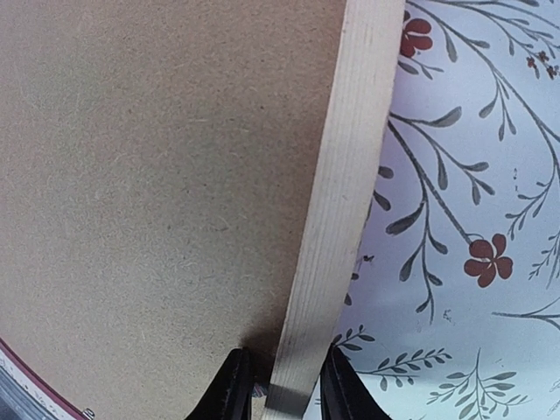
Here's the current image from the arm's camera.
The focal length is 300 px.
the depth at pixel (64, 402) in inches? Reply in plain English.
Roughly 6in.
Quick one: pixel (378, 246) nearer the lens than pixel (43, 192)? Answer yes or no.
yes
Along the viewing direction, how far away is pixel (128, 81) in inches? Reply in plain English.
The depth is 4in.
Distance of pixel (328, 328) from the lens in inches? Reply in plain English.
Approximately 3in.
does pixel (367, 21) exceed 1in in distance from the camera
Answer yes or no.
yes
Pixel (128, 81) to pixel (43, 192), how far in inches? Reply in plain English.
That's roughly 3in.
